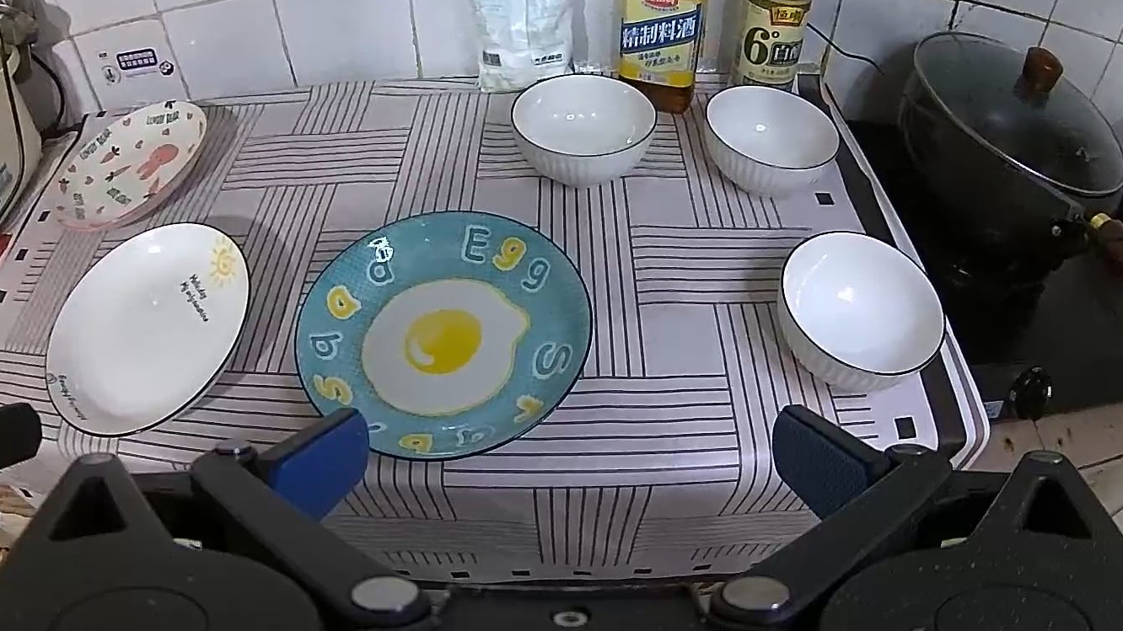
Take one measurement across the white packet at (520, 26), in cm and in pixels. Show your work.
True size ≈ 9.1 cm
Endpoints: (476, 26), (572, 26)
Size in the image = 572 - 476 = 96 px
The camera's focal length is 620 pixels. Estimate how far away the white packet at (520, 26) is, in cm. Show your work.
Distance = focal length * true size / size in the image = 620 * 9.1 / 96 = 58.8 cm
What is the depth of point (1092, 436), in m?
0.485
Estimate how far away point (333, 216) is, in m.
0.506
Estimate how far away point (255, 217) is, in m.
0.507
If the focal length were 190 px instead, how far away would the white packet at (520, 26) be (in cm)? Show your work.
Distance = focal length * true size / size in the image = 190 * 9.1 / 96 = 18.0 cm
